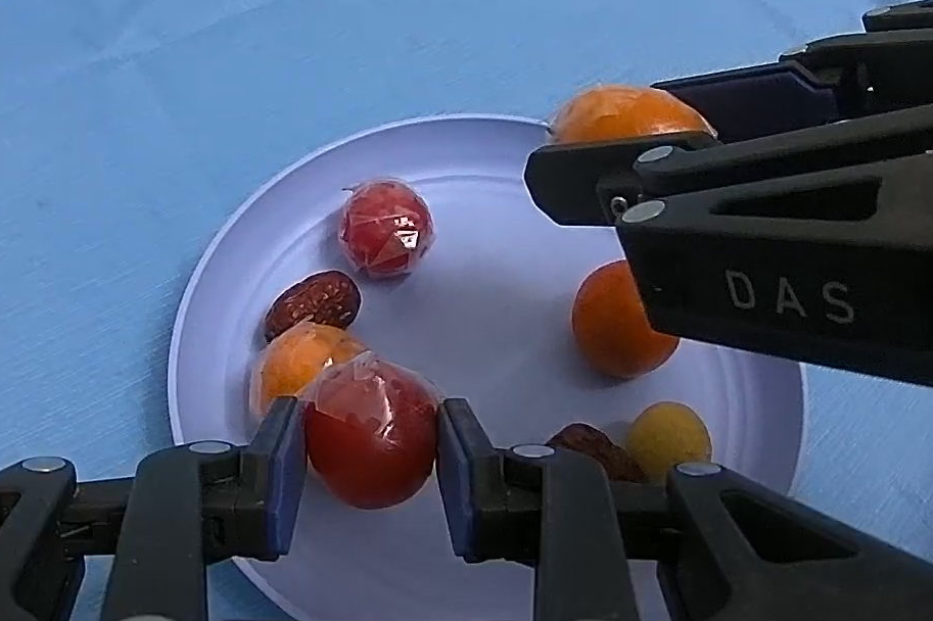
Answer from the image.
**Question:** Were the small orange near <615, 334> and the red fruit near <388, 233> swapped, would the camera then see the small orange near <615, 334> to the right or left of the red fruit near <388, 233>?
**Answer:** Left.

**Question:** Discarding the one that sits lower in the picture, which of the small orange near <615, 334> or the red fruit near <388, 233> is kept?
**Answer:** The red fruit.

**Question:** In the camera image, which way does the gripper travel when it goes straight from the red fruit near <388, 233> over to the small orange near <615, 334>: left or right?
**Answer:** Right.

